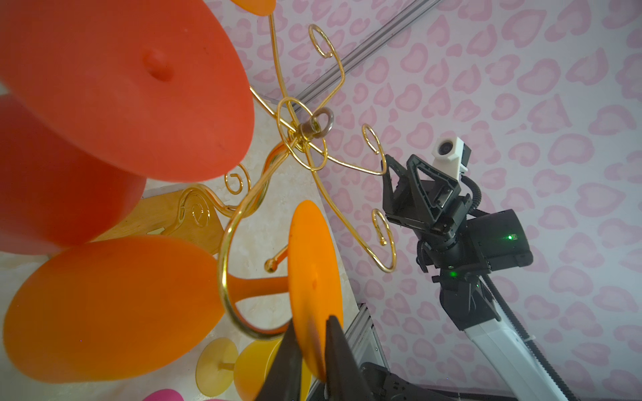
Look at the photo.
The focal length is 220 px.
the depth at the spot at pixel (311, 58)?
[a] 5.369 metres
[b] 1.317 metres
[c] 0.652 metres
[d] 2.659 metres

c

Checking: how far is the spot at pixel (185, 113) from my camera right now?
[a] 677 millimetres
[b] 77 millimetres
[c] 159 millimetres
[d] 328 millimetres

b

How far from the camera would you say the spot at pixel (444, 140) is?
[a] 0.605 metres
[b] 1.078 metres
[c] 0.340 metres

c

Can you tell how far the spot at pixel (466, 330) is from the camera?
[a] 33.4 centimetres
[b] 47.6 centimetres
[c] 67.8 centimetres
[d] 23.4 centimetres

a

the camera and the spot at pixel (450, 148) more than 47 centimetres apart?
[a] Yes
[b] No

b

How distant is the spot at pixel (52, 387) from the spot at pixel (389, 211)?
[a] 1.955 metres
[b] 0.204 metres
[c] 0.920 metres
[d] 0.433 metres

d

